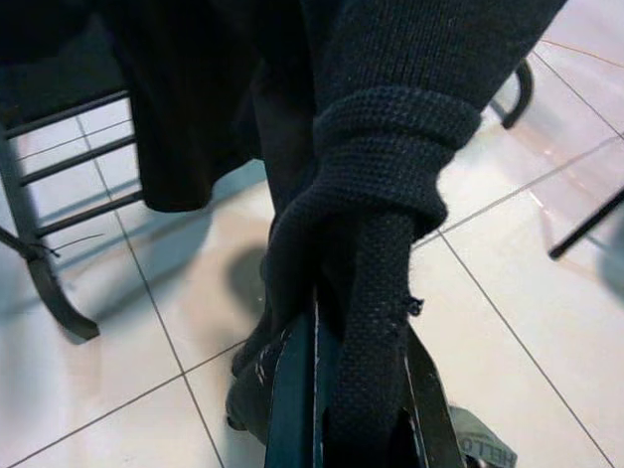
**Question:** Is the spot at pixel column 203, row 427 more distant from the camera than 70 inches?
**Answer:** No

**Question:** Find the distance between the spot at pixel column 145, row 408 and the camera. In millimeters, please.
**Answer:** The spot at pixel column 145, row 408 sits about 714 millimeters away.

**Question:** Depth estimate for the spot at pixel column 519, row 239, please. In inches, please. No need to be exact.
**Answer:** Approximately 34 inches.

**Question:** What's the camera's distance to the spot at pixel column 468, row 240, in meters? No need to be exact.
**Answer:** Maybe 0.87 meters.

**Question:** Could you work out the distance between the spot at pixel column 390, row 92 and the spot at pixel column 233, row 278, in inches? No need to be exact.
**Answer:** Roughly 31 inches.

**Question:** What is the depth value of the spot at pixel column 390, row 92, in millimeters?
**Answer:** 63 millimeters or so.

